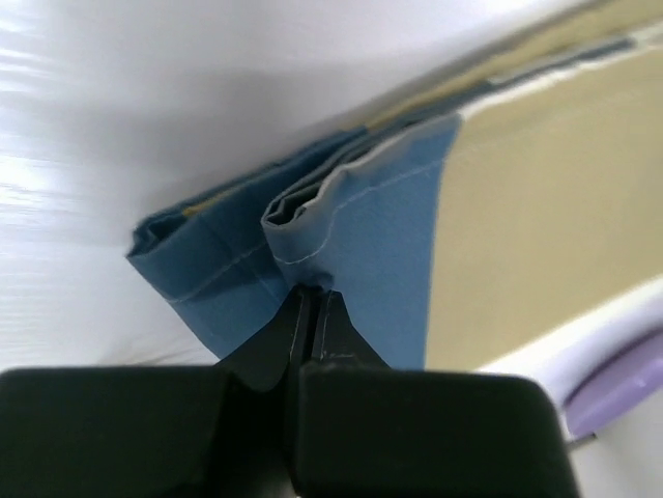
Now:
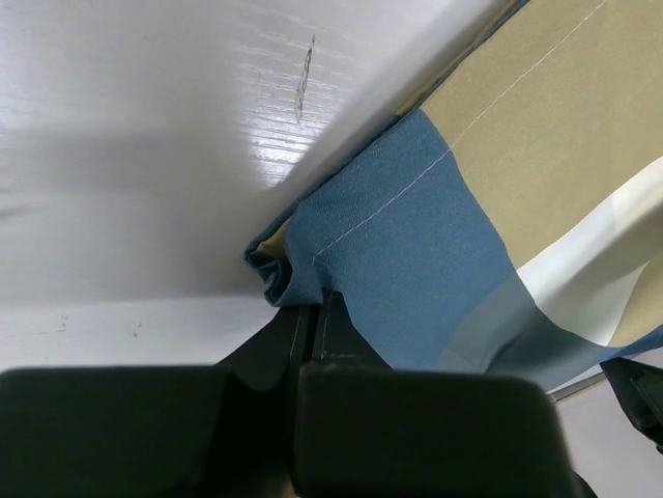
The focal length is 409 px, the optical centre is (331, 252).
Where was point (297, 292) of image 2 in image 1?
moved
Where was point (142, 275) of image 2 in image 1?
hidden
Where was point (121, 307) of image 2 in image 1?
hidden
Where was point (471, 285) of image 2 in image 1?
hidden
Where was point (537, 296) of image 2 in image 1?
hidden
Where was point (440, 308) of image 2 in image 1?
hidden
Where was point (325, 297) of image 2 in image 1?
on the gripper
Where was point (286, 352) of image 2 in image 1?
on the gripper
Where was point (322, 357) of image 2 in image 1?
on the gripper
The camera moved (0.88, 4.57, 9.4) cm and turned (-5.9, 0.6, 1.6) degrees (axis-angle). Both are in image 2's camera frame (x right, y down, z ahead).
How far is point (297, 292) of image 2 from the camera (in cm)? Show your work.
Match in image 1: it moved, so can't triangulate
Depth ≈ 12.2 cm
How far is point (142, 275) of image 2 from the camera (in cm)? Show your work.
Match in image 1: hidden, so can't triangulate
Depth ≈ 10.8 cm
